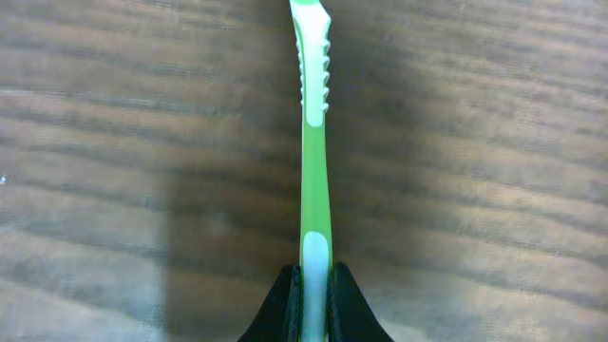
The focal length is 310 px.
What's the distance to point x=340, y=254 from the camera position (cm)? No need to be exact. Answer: about 10 cm
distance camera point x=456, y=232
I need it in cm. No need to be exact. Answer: about 11 cm
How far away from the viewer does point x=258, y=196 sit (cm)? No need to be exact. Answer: about 10 cm
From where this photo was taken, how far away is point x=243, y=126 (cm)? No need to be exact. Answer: about 10 cm
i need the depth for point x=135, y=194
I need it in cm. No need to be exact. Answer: about 10 cm
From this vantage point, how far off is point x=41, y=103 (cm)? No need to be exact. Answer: about 9 cm
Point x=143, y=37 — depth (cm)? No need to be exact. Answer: about 10 cm
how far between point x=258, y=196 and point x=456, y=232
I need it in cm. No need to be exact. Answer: about 7 cm
